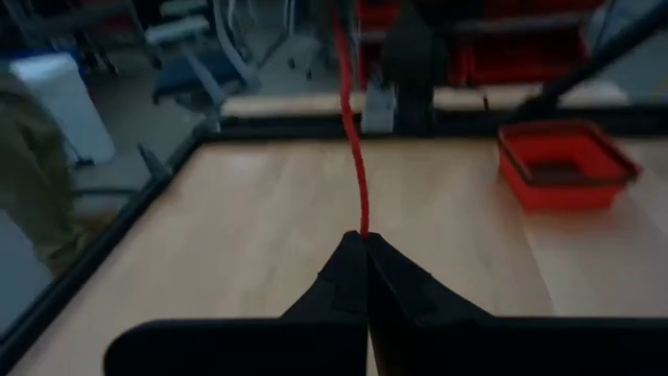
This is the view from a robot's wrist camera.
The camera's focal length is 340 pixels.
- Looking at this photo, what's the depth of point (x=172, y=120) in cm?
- 253.6 centimetres
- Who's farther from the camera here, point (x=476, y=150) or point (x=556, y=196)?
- point (x=476, y=150)
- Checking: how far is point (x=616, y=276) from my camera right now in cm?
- 30.5 centimetres
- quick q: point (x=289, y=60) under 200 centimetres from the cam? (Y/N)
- N
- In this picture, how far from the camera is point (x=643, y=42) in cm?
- 39.8 centimetres
